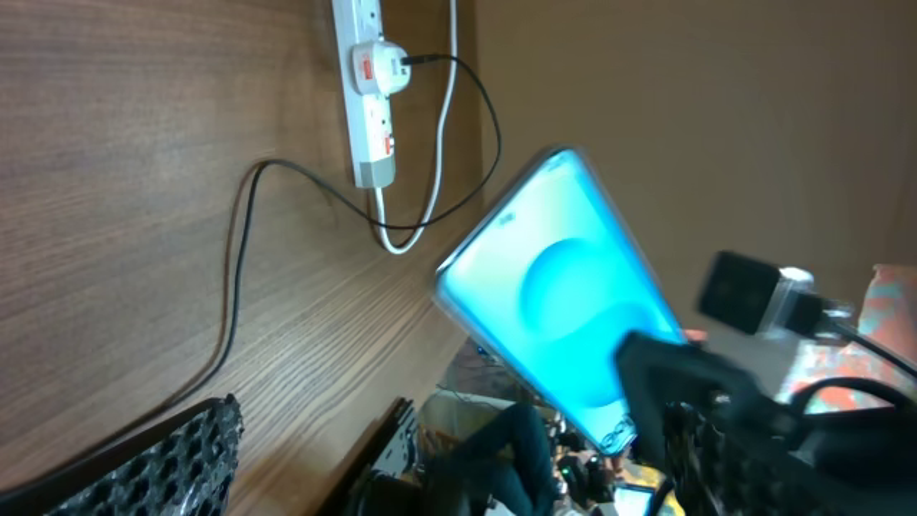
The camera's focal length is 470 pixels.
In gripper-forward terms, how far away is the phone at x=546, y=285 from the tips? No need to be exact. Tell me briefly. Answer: Still 87 millimetres.
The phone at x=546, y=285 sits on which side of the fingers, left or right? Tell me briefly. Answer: Right for the phone at x=546, y=285.
